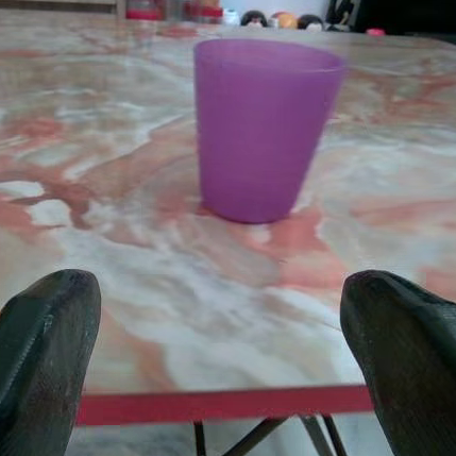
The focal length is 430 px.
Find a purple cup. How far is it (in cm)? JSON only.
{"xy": [265, 93], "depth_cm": 18.8}
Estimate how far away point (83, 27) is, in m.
0.741
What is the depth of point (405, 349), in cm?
7.7
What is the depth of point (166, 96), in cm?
42.7
